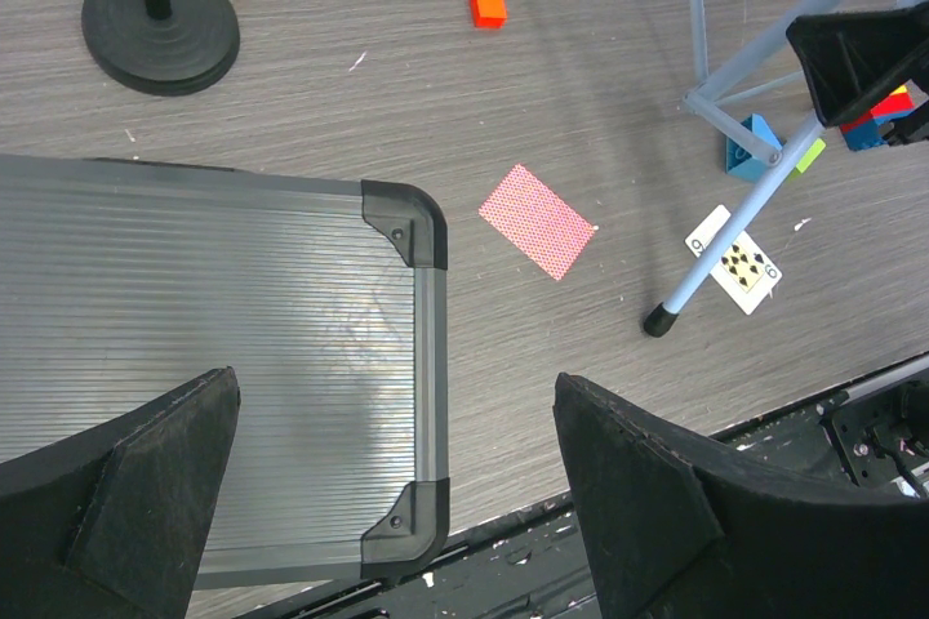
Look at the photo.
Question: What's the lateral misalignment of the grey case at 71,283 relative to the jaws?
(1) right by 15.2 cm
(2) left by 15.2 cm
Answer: (2) left by 15.2 cm

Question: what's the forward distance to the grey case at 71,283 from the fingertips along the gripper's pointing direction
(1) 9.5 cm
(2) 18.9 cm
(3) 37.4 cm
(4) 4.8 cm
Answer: (1) 9.5 cm

